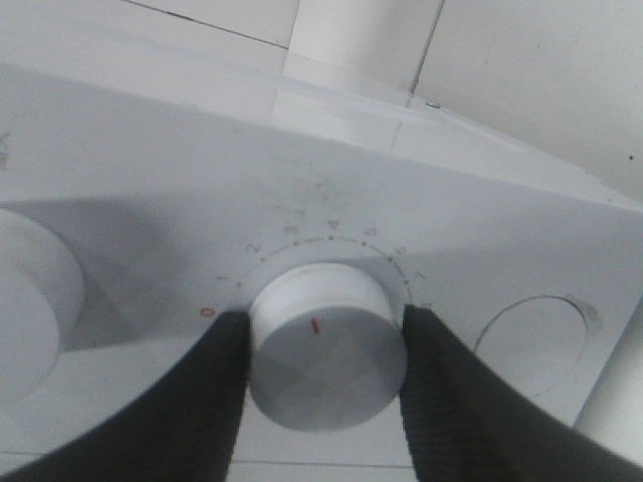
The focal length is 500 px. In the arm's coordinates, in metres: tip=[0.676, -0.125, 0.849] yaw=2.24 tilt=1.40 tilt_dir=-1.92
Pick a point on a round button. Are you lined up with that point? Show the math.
Round button: at (532, 347)
Spot straight below the gripper: (322, 352)
Error right in the image: about 0.000 m
Error up in the image: about 0.010 m
Image right, in the arm's axes = (cos(yaw), sin(yaw)) = (cos(2.24), sin(2.24)) = (-0.620, 0.784)
Image up, in the arm's axes = (-sin(yaw), cos(yaw)) = (-0.784, -0.620)
Move = error right * image right + error up * image up = 0.000 * (-0.620, 0.784) + 0.010 * (-0.784, -0.620) = (-0.008, -0.006) m
New position = tip + move = (0.676, -0.125) + (-0.008, -0.006) = (0.668, -0.131) m
Distance to move = sqrt((-0.008)^2 + (-0.006)^2) = 0.010 m
Lined up (within 0.02 m)? 0.010 < 0.02, so yes
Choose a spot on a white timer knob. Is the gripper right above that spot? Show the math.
White timer knob: at (324, 351)
Spot straight below the gripper: (322, 352)
Error right in the image: about 0.012 m
Error up in the image: about -0.004 m
Image right, in the arm's axes = (cos(yaw), sin(yaw)) = (cos(2.24), sin(2.24)) = (-0.620, 0.784)
Image up, in the arm's axes = (-sin(yaw), cos(yaw)) = (-0.784, -0.620)
Move = error right * image right + error up * image up = 0.012 * (-0.620, 0.784) + (-0.004) * (-0.784, -0.620) = (-0.004, 0.012) m
New position = tip + move = (0.676, -0.125) + (-0.004, 0.012) = (0.672, -0.113) m
Distance to move = sqrt((-0.004)^2 + 0.012^2) = 0.013 m
Lined up (within 0.02 m)? 0.013 < 0.02, so yes
